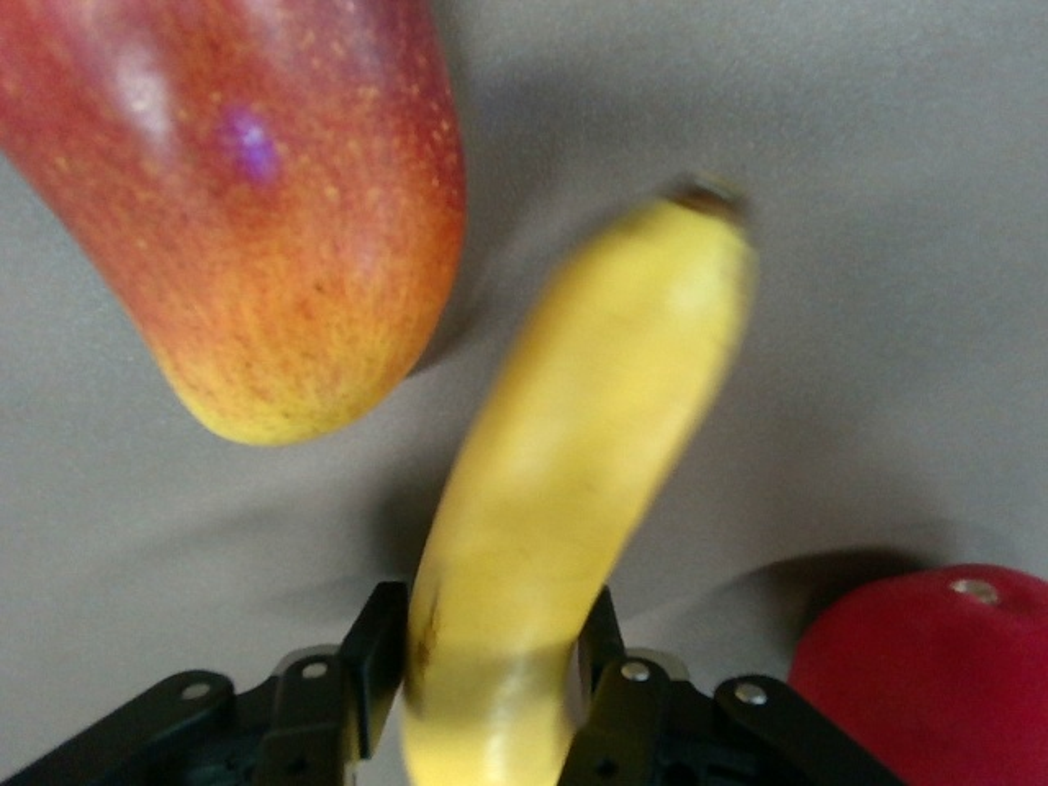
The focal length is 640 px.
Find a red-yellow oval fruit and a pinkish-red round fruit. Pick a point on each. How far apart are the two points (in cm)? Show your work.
Red-yellow oval fruit: at (280, 215), depth ~ 8.4 cm
Pinkish-red round fruit: at (934, 672), depth ~ 12.0 cm
Difference across the image ~ 13.4 cm
Depth difference = 12.0 - 8.4 = 3.6 cm
Distance = sqrt(difference across the image**2 + depth difference**2) = sqrt(13.4**2 + 3.6**2) = 13.9 cm
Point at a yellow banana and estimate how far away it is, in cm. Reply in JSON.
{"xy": [573, 475], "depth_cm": 11.8}
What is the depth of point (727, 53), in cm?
12.5
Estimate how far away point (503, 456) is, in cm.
12.0
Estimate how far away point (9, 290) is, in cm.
13.7
